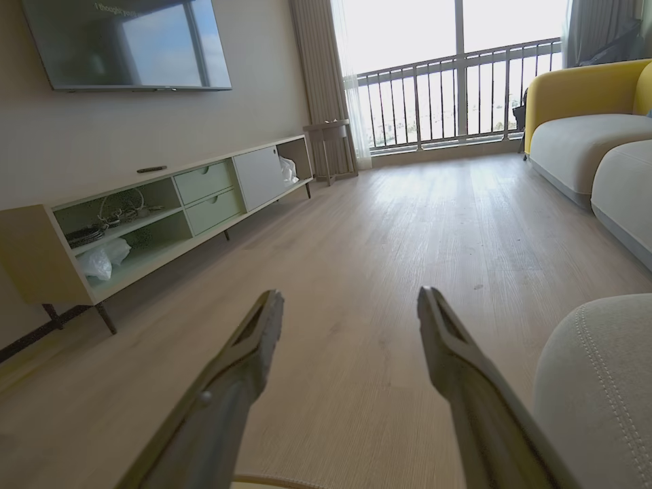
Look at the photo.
Operator: Is pixel column 570, row 87 or is pixel column 416, row 242 the farther one from the camera?
Robot: Comparing how far pixel column 570, row 87 and pixel column 416, row 242 are from the camera, the farther is pixel column 570, row 87.
Operator: camera to pixel column 275, row 458 distance pls
Robot: The z-distance from the camera to pixel column 275, row 458 is 2.2 feet.
Operator: Quick sanity check: pixel column 174, row 136 more than 10 feet out from the camera? True or false?
Robot: False.
Operator: If you measured straight from pixel column 11, row 89 to pixel column 174, row 136 with a ruler, what would you get?
Robot: The real-world distance between pixel column 11, row 89 and pixel column 174, row 136 is approximately 2.4 feet.
Operator: Can you tell how far pixel column 608, row 22 is from the camera?
Robot: In this image, the depth of pixel column 608, row 22 is roughly 7.6 feet.
